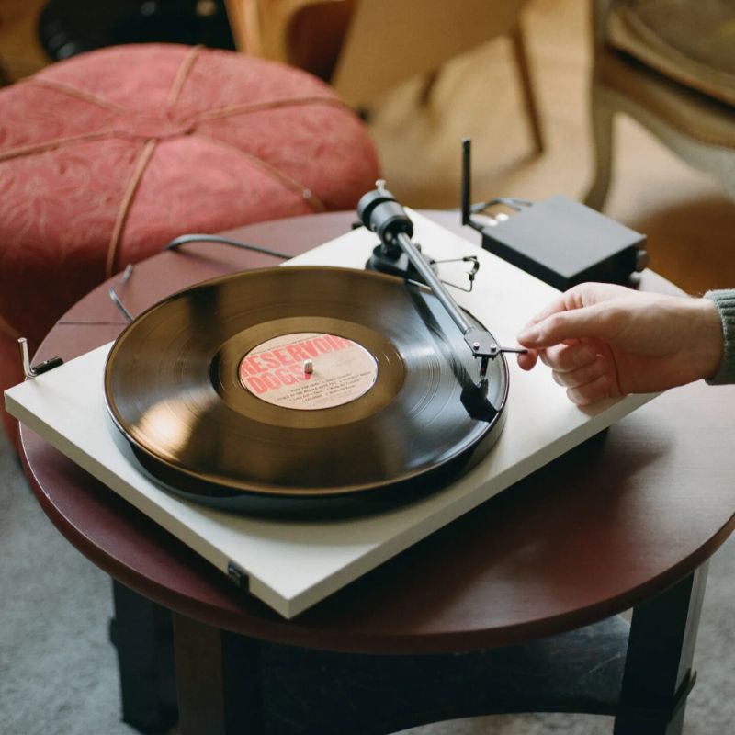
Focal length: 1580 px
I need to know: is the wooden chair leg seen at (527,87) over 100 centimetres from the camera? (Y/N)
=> Y
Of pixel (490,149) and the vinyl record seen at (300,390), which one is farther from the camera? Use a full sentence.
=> As for the vinyl record seen at (300,390) and pixel (490,149), the farther away is pixel (490,149).
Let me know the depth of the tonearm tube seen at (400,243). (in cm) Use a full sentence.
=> The z-distance from the camera to the tonearm tube seen at (400,243) is 132.1 centimetres.
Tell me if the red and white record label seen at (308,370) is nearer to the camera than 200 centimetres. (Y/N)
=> Y
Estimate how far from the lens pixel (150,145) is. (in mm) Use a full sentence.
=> Pixel (150,145) has a depth from the camera of 1777 millimetres.
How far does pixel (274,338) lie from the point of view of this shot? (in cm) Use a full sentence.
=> The depth of pixel (274,338) is 123.4 centimetres.
